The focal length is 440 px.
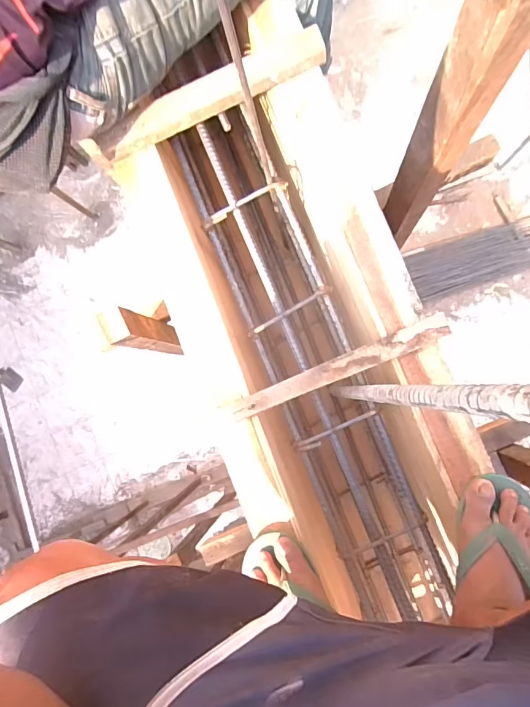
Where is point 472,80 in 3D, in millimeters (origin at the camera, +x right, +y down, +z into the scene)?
(233, -308, 491)

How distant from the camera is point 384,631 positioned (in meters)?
0.39

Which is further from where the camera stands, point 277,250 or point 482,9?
point 277,250

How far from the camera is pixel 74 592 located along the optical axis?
1.020ft

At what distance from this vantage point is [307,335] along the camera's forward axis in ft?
3.29

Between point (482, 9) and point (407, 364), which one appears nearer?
point (482, 9)

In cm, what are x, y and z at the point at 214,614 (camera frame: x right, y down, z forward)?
(-3.9, 20.3, 34.0)

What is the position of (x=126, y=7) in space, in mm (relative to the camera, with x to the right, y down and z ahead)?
(-153, -384, 483)

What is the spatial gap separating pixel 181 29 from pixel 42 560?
0.60 metres

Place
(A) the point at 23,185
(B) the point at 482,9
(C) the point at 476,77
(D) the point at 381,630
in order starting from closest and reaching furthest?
(D) the point at 381,630 → (B) the point at 482,9 → (C) the point at 476,77 → (A) the point at 23,185

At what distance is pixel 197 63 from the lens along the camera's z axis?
693mm

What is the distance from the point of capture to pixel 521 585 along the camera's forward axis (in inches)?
19.68

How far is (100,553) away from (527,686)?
0.31 metres

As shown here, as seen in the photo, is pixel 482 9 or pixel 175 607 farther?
pixel 482 9

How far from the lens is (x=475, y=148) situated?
98.9 centimetres

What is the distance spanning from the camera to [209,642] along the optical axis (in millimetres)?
325

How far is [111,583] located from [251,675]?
12.3cm

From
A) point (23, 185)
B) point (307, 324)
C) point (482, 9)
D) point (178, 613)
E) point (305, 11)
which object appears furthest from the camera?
point (307, 324)

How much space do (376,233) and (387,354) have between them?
170 mm

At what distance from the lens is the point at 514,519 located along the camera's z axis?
542 mm

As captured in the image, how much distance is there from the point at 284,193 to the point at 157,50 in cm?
25.1

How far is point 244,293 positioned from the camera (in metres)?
0.83

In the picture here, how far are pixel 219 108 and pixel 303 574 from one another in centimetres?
65.5
